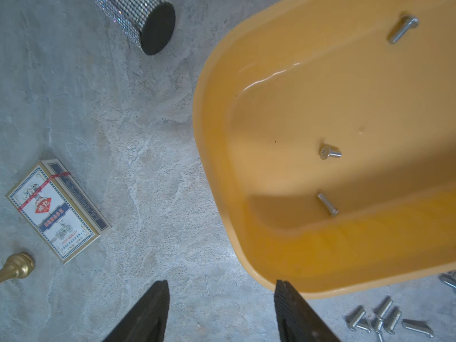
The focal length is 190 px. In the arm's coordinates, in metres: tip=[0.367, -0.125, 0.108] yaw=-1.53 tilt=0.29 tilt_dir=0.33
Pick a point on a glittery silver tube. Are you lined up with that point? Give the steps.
Glittery silver tube: at (140, 20)
Spot straight below the gripper: (232, 212)
Error right in the image ~ -0.061 m
Error up in the image ~ 0.141 m
Image right, in the arm's axes = (cos(yaw), sin(yaw)) = (cos(-1.53), sin(-1.53)) = (0.041, -0.999)
Image up, in the arm's axes = (-sin(yaw), cos(yaw)) = (0.999, 0.041)
Move = error right * image right + error up * image up = -0.061 * (0.041, -0.999) + 0.141 * (0.999, 0.041) = (0.138, 0.067) m
New position = tip + move = (0.367, -0.125) + (0.138, 0.067) = (0.505, -0.058) m
Distance to move = sqrt(0.138**2 + 0.067**2) = 0.153 m
Lined up (within 0.02 m)? 0.153 >= 0.02, so no
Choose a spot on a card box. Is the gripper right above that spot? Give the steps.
Card box: at (57, 210)
Spot straight below the gripper: (232, 212)
Error right in the image ~ -0.171 m
Error up in the image ~ 0.003 m
Image right, in the arm's axes = (cos(yaw), sin(yaw)) = (cos(-1.53), sin(-1.53)) = (0.041, -0.999)
Image up, in the arm's axes = (-sin(yaw), cos(yaw)) = (0.999, 0.041)
Move = error right * image right + error up * image up = -0.171 * (0.041, -0.999) + 0.003 * (0.999, 0.041) = (-0.004, 0.171) m
New position = tip + move = (0.367, -0.125) + (-0.004, 0.171) = (0.363, 0.046) m
Distance to move = sqrt((-0.004)**2 + 0.171**2) = 0.171 m
Lined up (within 0.02 m)? 0.171 >= 0.02, so no
